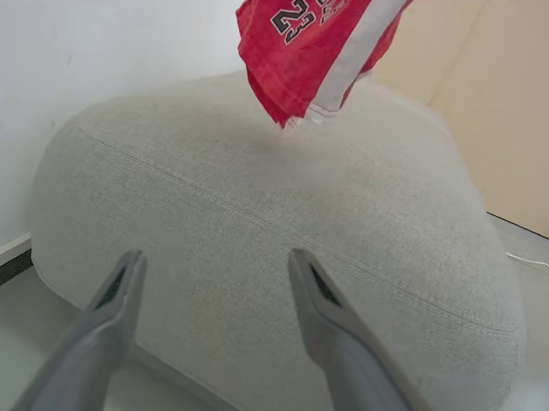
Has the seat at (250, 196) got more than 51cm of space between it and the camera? no
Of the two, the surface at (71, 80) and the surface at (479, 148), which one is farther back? the surface at (479, 148)
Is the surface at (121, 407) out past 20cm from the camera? yes
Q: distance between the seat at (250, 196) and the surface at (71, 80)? about 36.7cm
